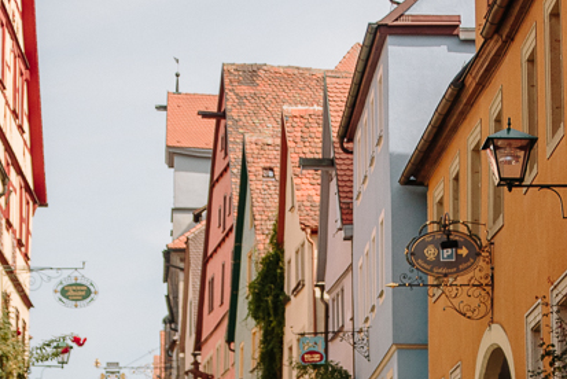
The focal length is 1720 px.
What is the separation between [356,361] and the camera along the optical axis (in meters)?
34.5

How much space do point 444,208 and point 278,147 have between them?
25.3 metres

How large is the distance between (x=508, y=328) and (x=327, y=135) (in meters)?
19.5

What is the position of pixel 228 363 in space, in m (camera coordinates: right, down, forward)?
(-1.79, 5.68, 56.22)

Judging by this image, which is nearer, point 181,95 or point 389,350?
point 389,350

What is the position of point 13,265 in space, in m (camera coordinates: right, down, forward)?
(-5.85, 1.65, 37.48)

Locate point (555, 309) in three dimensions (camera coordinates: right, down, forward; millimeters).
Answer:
(2858, 1263, 17966)

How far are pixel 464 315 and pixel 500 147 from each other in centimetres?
582

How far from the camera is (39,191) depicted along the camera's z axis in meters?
43.1

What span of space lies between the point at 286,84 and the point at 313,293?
16.8m

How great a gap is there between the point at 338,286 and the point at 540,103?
18.2 m

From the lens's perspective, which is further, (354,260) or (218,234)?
(218,234)

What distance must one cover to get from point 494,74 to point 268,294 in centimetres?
2416

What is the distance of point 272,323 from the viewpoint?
45090mm

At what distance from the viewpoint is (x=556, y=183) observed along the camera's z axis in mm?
17892

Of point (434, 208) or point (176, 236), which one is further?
point (176, 236)

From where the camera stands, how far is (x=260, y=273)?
4615 cm

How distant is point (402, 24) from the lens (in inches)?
1141

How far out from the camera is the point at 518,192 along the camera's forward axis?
787 inches

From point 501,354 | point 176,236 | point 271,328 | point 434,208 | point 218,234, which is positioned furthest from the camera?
point 176,236

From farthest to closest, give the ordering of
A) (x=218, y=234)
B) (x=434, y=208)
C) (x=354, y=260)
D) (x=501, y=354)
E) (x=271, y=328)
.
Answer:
(x=218, y=234) → (x=271, y=328) → (x=354, y=260) → (x=434, y=208) → (x=501, y=354)

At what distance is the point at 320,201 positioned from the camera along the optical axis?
39.8m

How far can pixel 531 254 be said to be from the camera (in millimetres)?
19243
